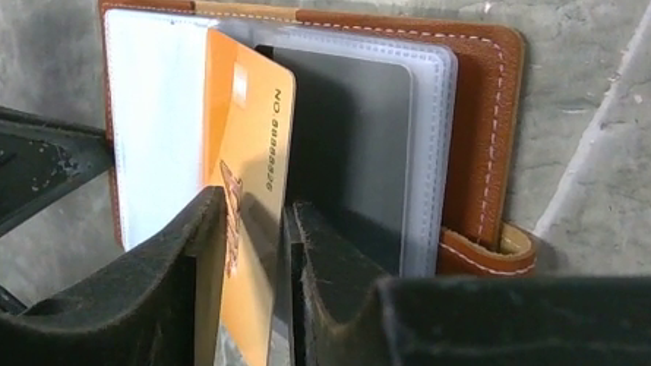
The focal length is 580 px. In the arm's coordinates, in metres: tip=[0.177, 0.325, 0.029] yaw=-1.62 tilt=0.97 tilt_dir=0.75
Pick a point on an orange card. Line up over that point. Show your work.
Orange card: at (247, 90)
Going straight down, the gripper lands at: (265, 198)
Gap right in the image ≈ -0.003 m
Gap up in the image ≈ 0.028 m
Image right, in the arm's axes = (cos(yaw), sin(yaw)) = (cos(-1.62), sin(-1.62)) = (-0.049, -0.999)
Image up, in the arm's axes = (-sin(yaw), cos(yaw)) = (0.999, -0.049)
Move = gap right × image right + gap up × image up = -0.003 × (-0.049, -0.999) + 0.028 × (0.999, -0.049) = (0.028, 0.002) m
Target = tip + move = (0.177, 0.325) + (0.028, 0.002) = (0.205, 0.327) m
Distance to move = √(0.028² + 0.002²) = 0.028 m
Lined up before moving (within 0.02 m)? 0.028 ≥ 0.02, so no
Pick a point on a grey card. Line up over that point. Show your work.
Grey card: at (351, 116)
Going straight down, the gripper lands at: (265, 198)
Gap right in the image ≈ 0.023 m
Gap up in the image ≈ 0.025 m
Image right, in the arm's axes = (cos(yaw), sin(yaw)) = (cos(-1.62), sin(-1.62)) = (-0.049, -0.999)
Image up, in the arm's axes = (-sin(yaw), cos(yaw)) = (0.999, -0.049)
Move = gap right × image right + gap up × image up = 0.023 × (-0.049, -0.999) + 0.025 × (0.999, -0.049) = (0.024, -0.024) m
Target = tip + move = (0.177, 0.325) + (0.024, -0.024) = (0.201, 0.301) m
Distance to move = √(0.024² + (-0.024)²) = 0.034 m
Lined up before moving (within 0.02 m)? 0.034 ≥ 0.02, so no
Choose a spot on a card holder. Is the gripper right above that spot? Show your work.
Card holder: at (479, 243)
Going straight down, the gripper lands at: (265, 198)
Gap right in the image ≈ 0.051 m
Gap up in the image ≈ 0.001 m
Image right, in the arm's axes = (cos(yaw), sin(yaw)) = (cos(-1.62), sin(-1.62)) = (-0.049, -0.999)
Image up, in the arm's axes = (-sin(yaw), cos(yaw)) = (0.999, -0.049)
Move = gap right × image right + gap up × image up = 0.051 × (-0.049, -0.999) + 0.001 × (0.999, -0.049) = (-0.001, -0.051) m
Target = tip + move = (0.177, 0.325) + (-0.001, -0.051) = (0.176, 0.274) m
Distance to move = √((-0.001)² + (-0.051)²) = 0.051 m
Lined up (within 0.02 m)? 0.051 ≥ 0.02, so no
